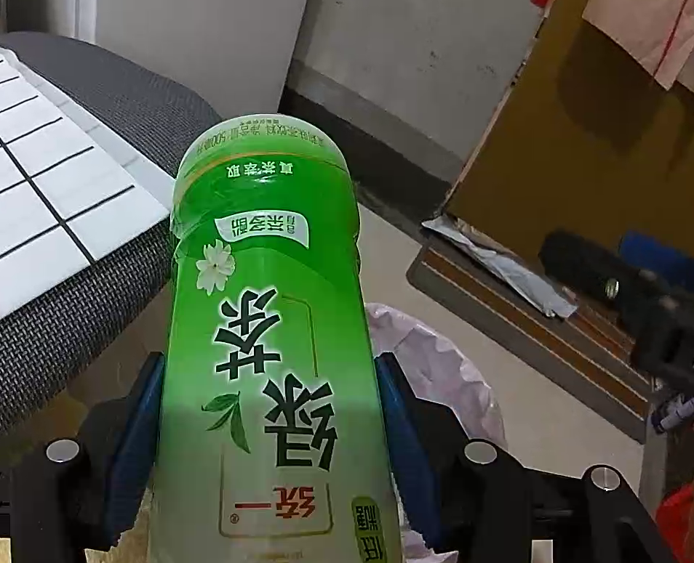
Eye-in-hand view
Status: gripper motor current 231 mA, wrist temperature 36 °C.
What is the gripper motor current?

231 mA

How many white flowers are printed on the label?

There is one white flower on the label.

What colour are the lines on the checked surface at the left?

The lines are black.

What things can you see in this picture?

Bottle, gripper jaws, checked cloth, lined bin, brown board

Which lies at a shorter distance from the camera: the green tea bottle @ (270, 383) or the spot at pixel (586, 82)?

The green tea bottle @ (270, 383)

